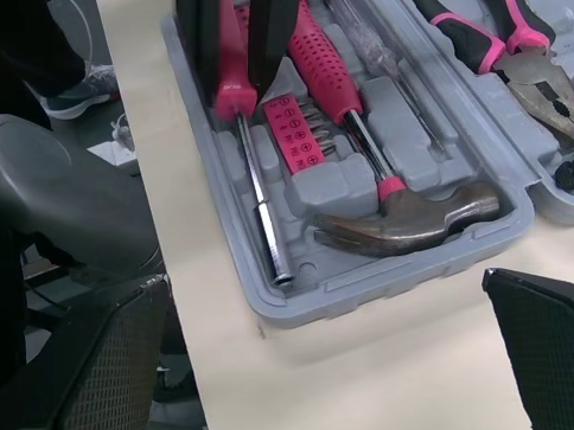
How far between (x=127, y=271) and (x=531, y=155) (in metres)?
0.34

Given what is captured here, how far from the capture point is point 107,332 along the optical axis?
0.07 meters

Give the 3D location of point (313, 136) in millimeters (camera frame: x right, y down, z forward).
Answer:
(12, -36, 221)

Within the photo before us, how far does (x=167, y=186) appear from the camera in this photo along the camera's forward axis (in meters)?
0.23

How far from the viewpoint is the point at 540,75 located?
0.23 m

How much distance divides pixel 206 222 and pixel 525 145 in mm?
144

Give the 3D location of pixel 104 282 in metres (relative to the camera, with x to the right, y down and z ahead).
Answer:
(-0.164, 0.061, 0.417)

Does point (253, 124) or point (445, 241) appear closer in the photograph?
point (445, 241)

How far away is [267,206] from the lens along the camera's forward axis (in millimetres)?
201

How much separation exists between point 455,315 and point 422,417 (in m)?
0.04

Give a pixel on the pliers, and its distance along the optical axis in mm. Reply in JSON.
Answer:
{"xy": [506, 40], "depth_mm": 242}

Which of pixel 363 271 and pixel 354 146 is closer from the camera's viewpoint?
pixel 363 271

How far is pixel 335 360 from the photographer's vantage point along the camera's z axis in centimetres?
17.4

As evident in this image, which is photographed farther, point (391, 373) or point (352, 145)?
point (352, 145)

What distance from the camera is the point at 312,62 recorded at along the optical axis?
243 millimetres

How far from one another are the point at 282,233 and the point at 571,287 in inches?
5.14

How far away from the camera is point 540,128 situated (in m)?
0.21

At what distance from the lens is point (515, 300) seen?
0.09 meters
